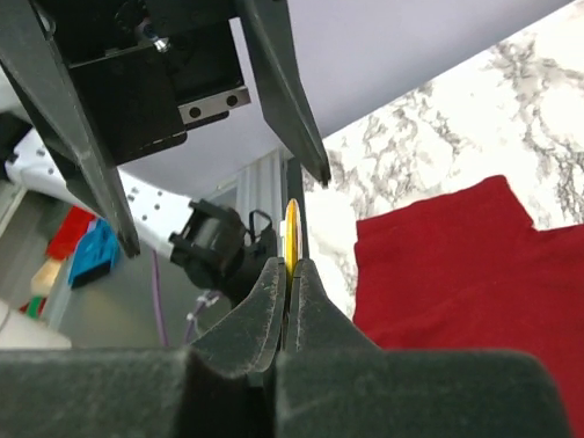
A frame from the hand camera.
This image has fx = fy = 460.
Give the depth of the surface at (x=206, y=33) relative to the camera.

~0.22 m

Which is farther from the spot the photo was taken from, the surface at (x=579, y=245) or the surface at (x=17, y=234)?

the surface at (x=17, y=234)

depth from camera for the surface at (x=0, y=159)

~0.47 m

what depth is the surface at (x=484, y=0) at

~0.64 m

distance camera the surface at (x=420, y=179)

~0.57 m

